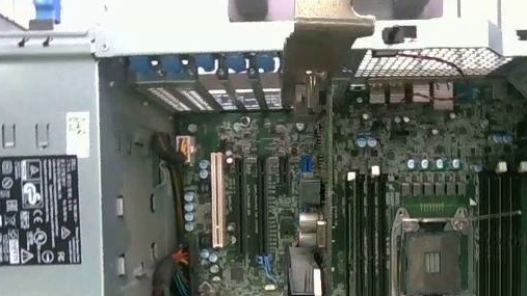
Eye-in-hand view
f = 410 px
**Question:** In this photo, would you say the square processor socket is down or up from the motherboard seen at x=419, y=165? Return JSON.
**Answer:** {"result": "down"}

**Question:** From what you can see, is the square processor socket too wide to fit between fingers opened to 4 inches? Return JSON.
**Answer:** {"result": false}

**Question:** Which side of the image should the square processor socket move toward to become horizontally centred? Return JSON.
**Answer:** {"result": "left"}

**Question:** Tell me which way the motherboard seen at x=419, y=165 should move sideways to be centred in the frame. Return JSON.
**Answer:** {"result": "left"}

